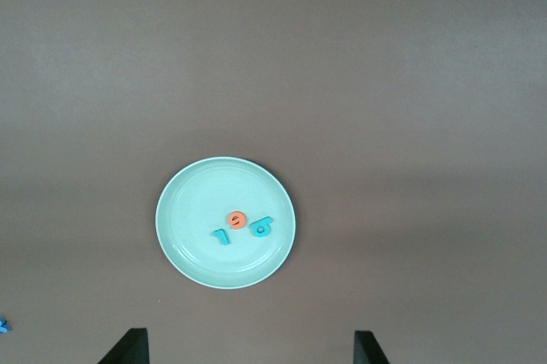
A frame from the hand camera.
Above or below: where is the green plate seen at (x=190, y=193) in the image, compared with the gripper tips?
above
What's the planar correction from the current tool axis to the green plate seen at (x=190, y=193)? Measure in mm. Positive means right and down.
[-112, -46]
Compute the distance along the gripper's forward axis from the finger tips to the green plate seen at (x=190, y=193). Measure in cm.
34.8
